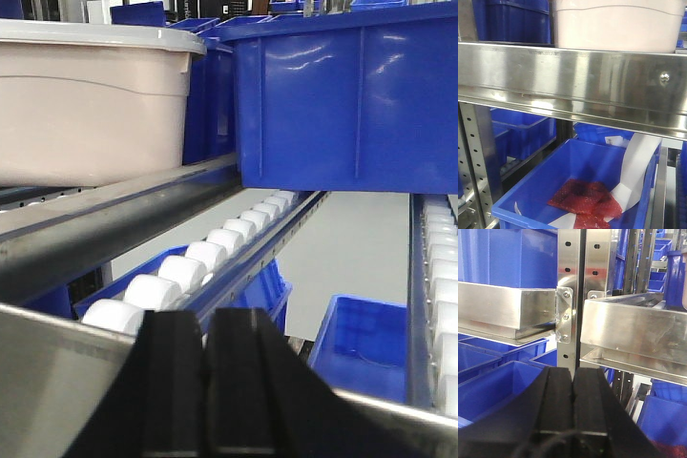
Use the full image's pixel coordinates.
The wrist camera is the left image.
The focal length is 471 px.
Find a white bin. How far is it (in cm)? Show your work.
Position in the image: (39, 109)
Edge pixels: (50, 22), (50, 185)
Apparent size = 185 - 22 = 163 px
Physical size ≈ 15.5 cm
Depth = focal length × physical size / apparent size = 471 × 15.5 / 163 = 44.8 cm
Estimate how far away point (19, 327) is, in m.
0.162
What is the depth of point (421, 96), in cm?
45.0
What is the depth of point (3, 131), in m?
0.455
